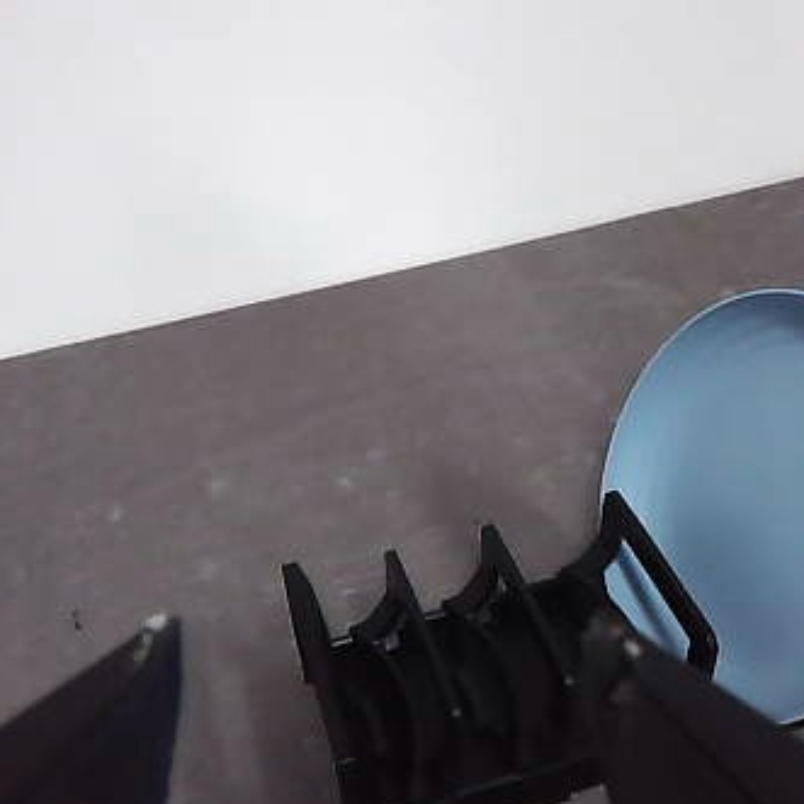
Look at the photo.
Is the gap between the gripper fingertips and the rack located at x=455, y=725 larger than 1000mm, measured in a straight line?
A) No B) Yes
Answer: A
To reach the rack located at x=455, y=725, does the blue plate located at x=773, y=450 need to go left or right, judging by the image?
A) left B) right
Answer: A
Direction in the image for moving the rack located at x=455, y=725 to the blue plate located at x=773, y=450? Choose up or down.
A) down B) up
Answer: B
